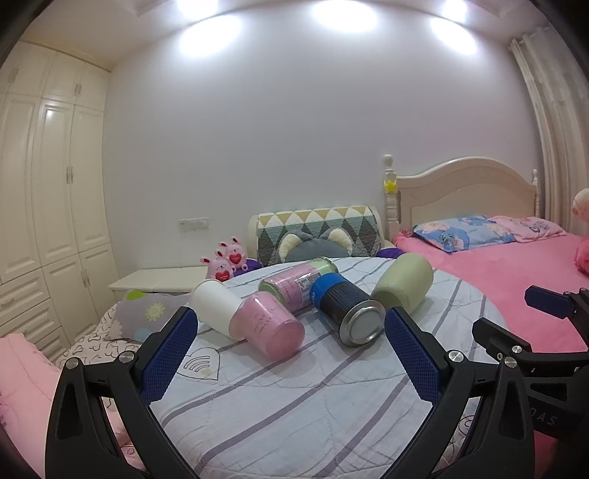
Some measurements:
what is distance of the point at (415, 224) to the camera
1.28 m
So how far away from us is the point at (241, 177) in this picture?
1.35 m
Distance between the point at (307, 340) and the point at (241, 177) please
1.24 m
